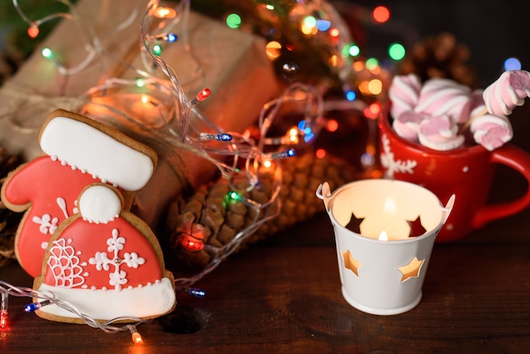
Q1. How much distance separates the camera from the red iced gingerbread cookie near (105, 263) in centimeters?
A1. ~56.5 centimeters

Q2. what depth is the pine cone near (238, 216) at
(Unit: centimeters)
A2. ~61.6 centimeters

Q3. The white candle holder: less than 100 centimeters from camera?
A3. Yes

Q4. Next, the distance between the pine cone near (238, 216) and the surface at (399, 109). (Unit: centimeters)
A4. ~12.6 centimeters

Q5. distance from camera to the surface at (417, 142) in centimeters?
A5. ~62.7 centimeters

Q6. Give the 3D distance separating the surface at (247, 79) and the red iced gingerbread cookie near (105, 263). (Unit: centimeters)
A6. ~18.1 centimeters

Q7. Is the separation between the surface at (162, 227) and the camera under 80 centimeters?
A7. Yes

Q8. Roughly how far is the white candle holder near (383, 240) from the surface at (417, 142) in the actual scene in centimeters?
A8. ~10.0 centimeters

